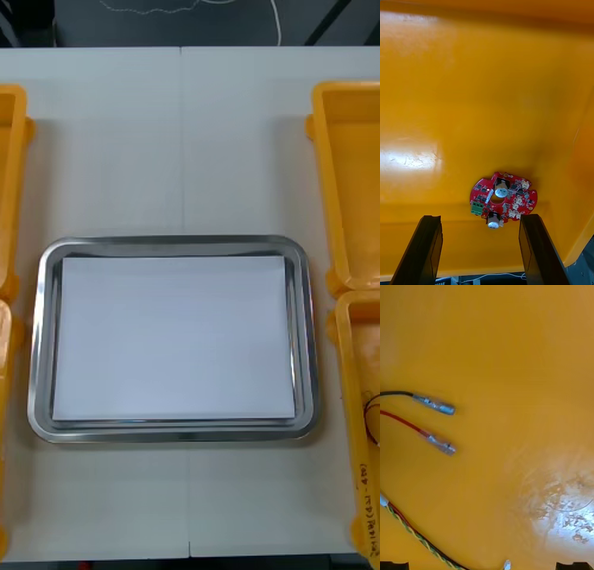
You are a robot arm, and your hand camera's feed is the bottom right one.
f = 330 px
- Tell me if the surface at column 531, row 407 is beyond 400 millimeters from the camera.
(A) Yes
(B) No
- B
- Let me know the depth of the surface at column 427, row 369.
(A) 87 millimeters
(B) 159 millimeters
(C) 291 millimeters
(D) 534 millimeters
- B
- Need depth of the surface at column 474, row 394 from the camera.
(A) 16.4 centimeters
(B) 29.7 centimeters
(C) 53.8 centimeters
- A
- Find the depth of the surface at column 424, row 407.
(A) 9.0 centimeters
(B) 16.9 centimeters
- B
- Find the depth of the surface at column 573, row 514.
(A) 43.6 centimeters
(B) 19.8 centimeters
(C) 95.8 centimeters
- B
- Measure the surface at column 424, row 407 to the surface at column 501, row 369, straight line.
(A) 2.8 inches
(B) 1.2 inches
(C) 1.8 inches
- C
